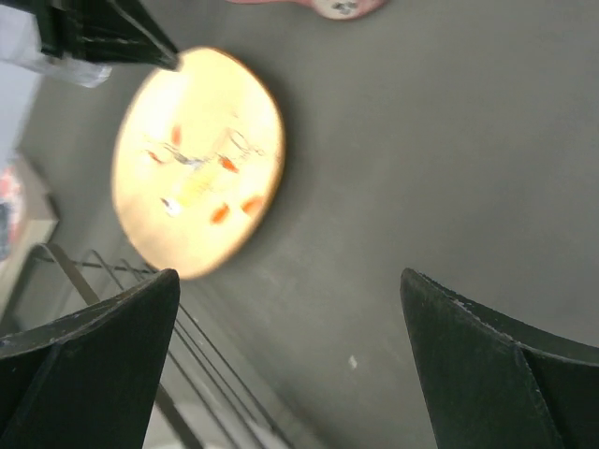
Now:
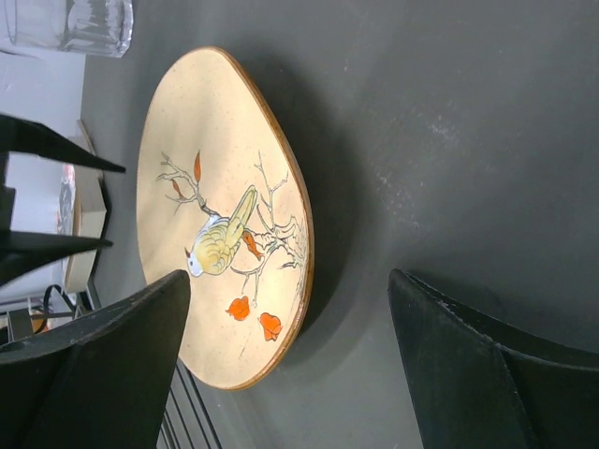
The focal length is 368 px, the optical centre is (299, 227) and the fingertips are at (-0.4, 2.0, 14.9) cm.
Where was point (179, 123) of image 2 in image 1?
[162, 113]
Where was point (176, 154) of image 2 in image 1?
[154, 133]
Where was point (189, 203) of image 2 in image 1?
[168, 164]
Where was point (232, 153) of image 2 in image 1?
[211, 114]
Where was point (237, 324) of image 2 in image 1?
[217, 225]
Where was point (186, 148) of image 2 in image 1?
[165, 127]
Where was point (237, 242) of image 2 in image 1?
[216, 171]
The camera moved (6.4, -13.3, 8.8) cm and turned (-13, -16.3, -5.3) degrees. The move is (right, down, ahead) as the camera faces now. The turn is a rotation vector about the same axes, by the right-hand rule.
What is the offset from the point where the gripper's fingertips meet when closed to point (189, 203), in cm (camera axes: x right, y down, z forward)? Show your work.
In image 1: (168, 164)
Lens distortion: small
With the camera's turn undone = (168, 164) rotated by (13, 16.3, 5.3) degrees = (283, 71)
Disparity in y = 71 - 203 = -132 px
Pixels from centre = 71 - 227 = -156 px
Depth = (focal length * move down - pixels from centre * move ahead) / disparity = (368 * (-13.3) - (-156) * 8.8) / (-132) = (-4894.4 - (-1372.8)) / (-132) = -3521.6 / (-132) = 26.7 cm
Right of the camera = (x - centre x) * depth / focal length = (189 - 299) * 26.7 / 368 = -8.0 cm
Down from the camera = (y - centre y) * depth / focal length = (203 - 227) * 26.7 / 368 = -1.7 cm
From the fingertips = (right, down, depth) - fingertips = (-8.0, -1.7, 26.7) - (-0.4, 2.0, 14.9) = (-7.6, -3.7, 11.8) cm
Between the fingers? no
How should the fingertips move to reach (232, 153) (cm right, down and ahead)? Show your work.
In image 1: (211, 114)
Lens distortion: small
With the camera's turn undone = (211, 114) rotated by (13, 16.3, 5.3) degrees = (330, 14)
Disparity in y = 14 - 153 = -139 px
Pixels from centre = 14 - 227 = -213 px
Depth = (focal length * move down - pixels from centre * move ahead) / disparity = (368 * (-13.3) - (-213) * 8.8) / (-139) = (-4894.4 - (-1874.4)) / (-139) = -3020 / (-139) = 21.7 cm
Right of the camera = (x - centre x) * depth / focal length = (232 - 299) * 21.7 / 368 = -4.0 cm
Down from the camera = (y - centre y) * depth / focal length = (153 - 227) * 21.7 / 368 = -4.4 cm
From the fingertips = (right, down, depth) - fingertips = (-4.0, -4.4, 21.7) - (-0.4, 2.0, 14.9) = (-3.6, -6.4, 6.8) cm
Between the fingers? no
